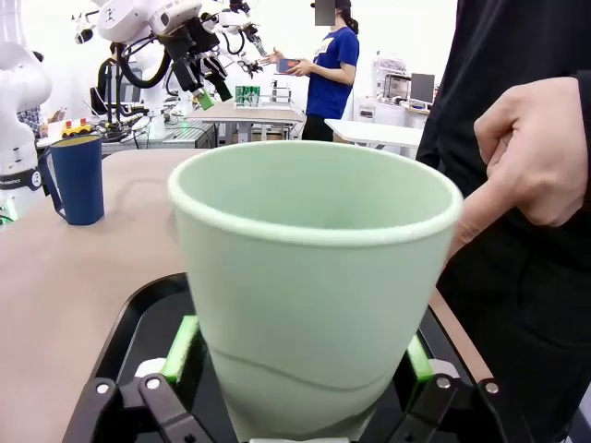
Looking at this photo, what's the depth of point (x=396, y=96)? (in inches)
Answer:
About 178.6 inches.
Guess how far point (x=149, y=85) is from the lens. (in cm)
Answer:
Depth: 64.2 centimetres.
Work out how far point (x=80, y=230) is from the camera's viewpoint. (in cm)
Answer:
39.8 centimetres.
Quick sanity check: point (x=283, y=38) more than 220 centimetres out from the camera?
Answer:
yes
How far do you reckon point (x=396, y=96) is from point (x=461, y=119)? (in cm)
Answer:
It comes to 477.0 centimetres.
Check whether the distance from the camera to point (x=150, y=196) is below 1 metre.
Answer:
yes
